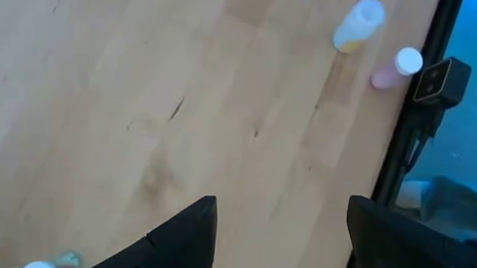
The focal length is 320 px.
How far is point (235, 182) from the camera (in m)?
0.342
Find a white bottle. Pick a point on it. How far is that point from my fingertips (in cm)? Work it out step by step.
Where the fingertips would meet: at (281, 212), depth ~ 11.0 cm
White bottle: at (364, 19), depth ~ 31.8 cm
Forward = object depth - fingertip depth = 31.8 - 11.0 = 20.8 cm
Right of the fingertips ~ 10.2 cm
Down from the fingertips ~ -15.6 cm
Straight-line distance = sqrt(forward**2 + right**2 + down**2) = sqrt(20.8**2 + 10.2**2 + (-15.6)**2) = 27.9 cm
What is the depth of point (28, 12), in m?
0.337
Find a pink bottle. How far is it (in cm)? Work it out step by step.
Location: (393, 73)
Opposite edges: (377, 87), (419, 52)
Span in pixels = sqrt((419 - 377)**2 + (87 - 52)**2) = 55 px
Actual span ~ 5.7 cm
Depth = focal length * actual span / span in pixels = 320 * 5.7 / 55 = 33.2 cm
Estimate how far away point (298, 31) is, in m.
0.372
